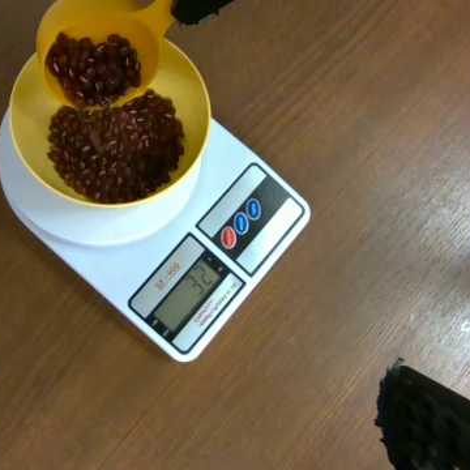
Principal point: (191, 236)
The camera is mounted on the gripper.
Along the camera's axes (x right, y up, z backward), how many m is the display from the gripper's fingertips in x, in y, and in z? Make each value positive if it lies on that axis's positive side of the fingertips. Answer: (0.010, 0.003, -0.211)
